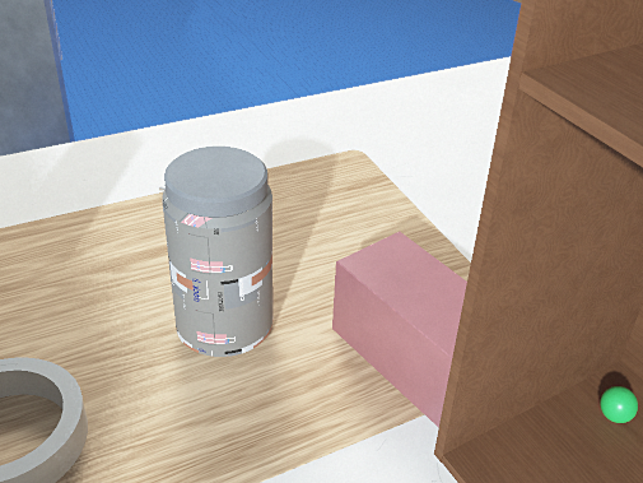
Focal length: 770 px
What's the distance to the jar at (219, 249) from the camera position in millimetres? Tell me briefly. It's about 501 mm away.
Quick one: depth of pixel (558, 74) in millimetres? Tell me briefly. Pixel (558, 74) sits about 330 mm away.
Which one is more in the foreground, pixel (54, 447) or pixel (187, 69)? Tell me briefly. It looks like pixel (54, 447) is nearer.
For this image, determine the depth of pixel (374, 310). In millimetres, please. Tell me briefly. About 535 mm.
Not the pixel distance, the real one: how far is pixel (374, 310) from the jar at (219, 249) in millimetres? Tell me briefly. Just about 116 mm.
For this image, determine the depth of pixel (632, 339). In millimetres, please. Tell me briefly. That's 551 mm.
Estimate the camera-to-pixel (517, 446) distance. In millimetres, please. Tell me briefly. 505 mm.
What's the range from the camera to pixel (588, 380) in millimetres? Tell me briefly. Estimated at 552 mm.
